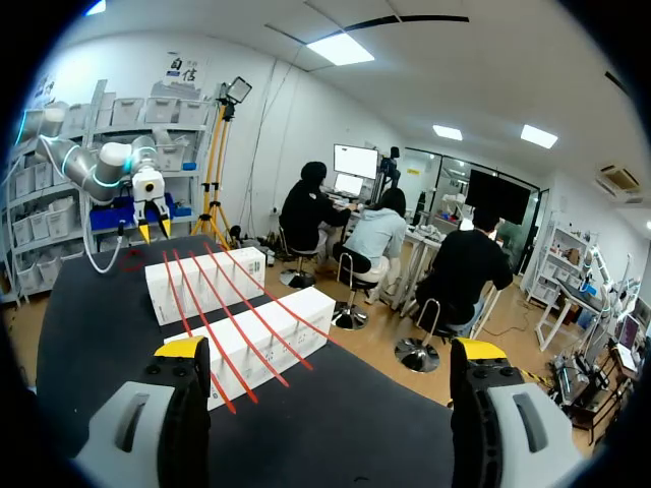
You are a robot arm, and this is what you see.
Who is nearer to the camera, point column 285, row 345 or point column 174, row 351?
point column 174, row 351
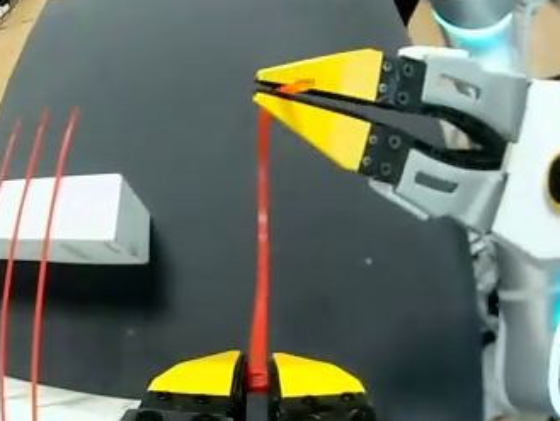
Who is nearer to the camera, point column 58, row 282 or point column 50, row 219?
point column 50, row 219
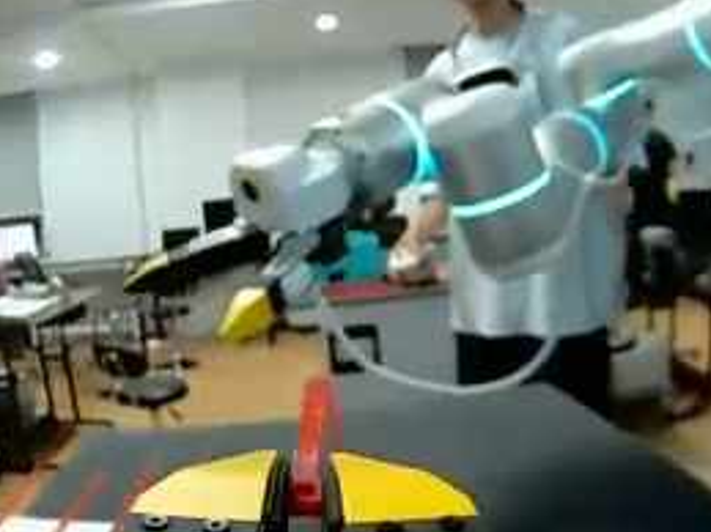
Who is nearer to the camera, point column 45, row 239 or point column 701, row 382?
point column 701, row 382
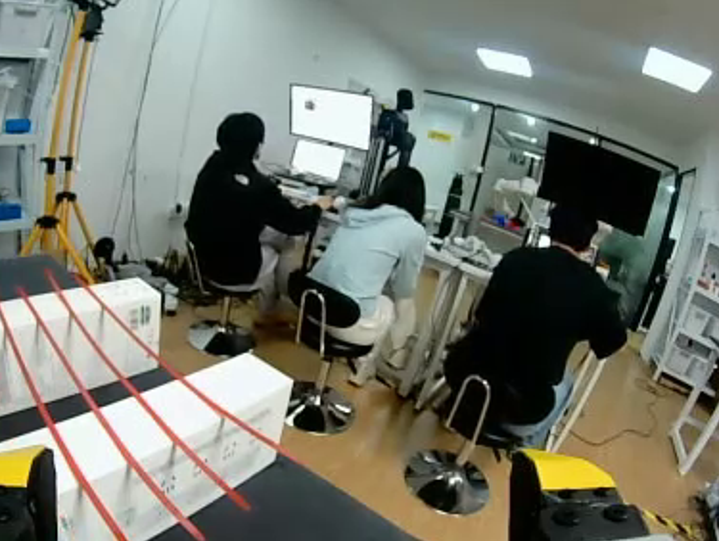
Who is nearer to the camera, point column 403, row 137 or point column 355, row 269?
point column 355, row 269
